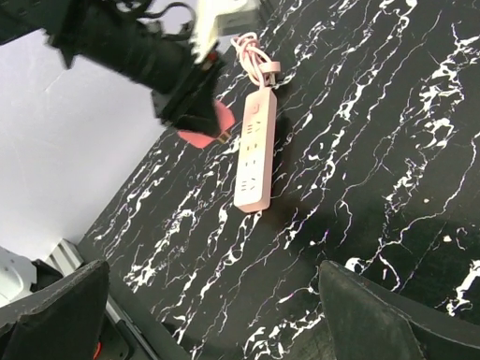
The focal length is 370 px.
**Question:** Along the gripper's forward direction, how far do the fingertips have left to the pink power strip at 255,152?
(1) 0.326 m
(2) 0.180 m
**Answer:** (1) 0.326 m

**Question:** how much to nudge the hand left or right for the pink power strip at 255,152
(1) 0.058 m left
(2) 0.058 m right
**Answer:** (2) 0.058 m right

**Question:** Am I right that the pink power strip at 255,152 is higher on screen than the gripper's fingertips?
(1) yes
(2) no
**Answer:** (1) yes

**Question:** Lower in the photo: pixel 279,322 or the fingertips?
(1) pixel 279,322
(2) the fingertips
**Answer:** (1) pixel 279,322

